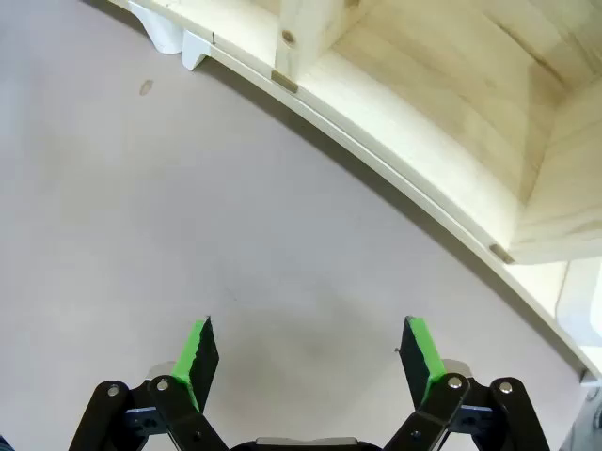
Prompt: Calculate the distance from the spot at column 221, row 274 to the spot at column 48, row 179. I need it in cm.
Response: about 17.9 cm

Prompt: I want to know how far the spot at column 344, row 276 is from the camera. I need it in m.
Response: about 0.259 m

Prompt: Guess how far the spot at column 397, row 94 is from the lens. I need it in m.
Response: about 0.210 m

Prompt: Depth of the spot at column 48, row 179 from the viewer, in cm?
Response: about 23.7 cm

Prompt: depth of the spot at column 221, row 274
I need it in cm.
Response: about 24.7 cm

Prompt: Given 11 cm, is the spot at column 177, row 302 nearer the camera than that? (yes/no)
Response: no

